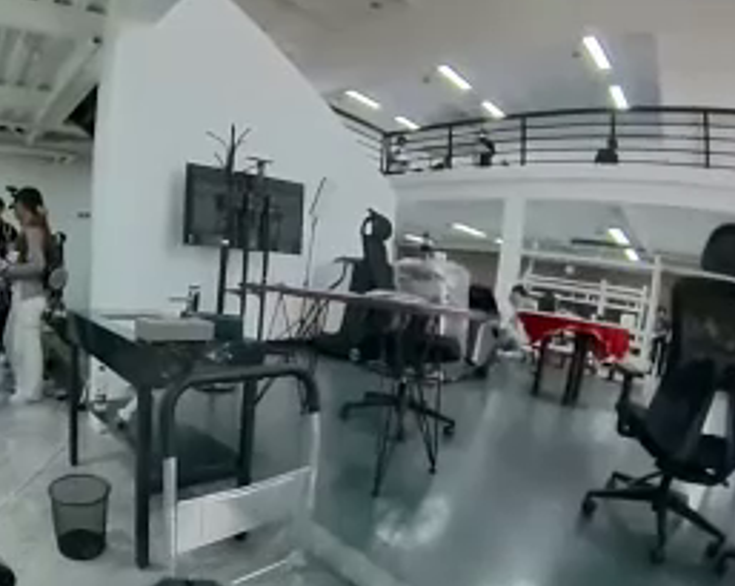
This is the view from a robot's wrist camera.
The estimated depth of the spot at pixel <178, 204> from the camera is 3.37 m.
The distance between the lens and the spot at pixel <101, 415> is 1.72 m.
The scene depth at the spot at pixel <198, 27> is 3.38 m.
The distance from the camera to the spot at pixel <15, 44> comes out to 2.47 m.
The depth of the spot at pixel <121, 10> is 2.19 m.
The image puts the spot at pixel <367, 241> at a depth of 2.50 m.
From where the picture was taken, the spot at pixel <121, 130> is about 2.32 m away.
